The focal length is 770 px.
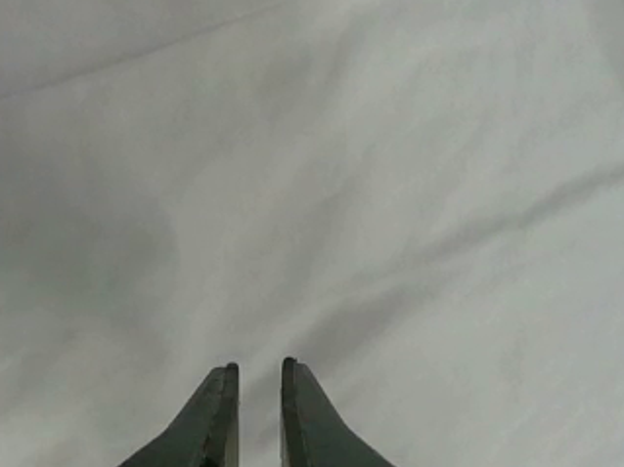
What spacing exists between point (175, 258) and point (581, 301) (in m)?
0.126

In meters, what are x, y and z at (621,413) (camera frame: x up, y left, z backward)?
(-0.062, -0.106, -0.265)

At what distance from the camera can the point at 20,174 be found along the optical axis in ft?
0.526

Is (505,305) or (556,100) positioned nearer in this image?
(556,100)

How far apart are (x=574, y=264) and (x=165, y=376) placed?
0.396 ft

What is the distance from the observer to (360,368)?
0.216 m

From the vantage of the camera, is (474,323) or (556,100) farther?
(474,323)

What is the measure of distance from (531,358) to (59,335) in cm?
14.1

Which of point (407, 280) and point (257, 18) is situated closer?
point (257, 18)

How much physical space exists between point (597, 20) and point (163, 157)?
10.9 cm

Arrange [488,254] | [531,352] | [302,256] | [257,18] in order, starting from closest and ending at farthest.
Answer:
1. [257,18]
2. [302,256]
3. [488,254]
4. [531,352]

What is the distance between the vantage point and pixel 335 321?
0.205m

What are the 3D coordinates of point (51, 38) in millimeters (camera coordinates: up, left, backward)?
(38, 51, -151)

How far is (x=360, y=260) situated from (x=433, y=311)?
1.19 inches

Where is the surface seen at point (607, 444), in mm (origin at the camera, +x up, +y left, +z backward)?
(-74, -103, -270)

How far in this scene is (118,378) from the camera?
0.190 meters

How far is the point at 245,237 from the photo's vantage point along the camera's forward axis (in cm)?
18.5

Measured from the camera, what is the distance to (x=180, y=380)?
0.197 m

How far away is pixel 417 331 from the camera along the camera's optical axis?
217 millimetres

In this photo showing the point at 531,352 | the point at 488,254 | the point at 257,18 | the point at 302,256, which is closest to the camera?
the point at 257,18

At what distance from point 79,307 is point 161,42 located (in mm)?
65

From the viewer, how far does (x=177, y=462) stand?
93mm

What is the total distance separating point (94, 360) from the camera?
0.610 ft
